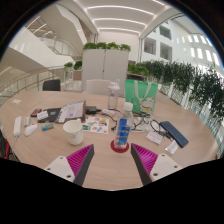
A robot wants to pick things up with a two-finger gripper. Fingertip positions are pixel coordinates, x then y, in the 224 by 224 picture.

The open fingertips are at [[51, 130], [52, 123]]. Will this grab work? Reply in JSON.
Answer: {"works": true}

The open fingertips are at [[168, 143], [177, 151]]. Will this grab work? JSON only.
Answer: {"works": true}

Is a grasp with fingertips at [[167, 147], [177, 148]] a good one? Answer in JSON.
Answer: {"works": false, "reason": "too_narrow"}

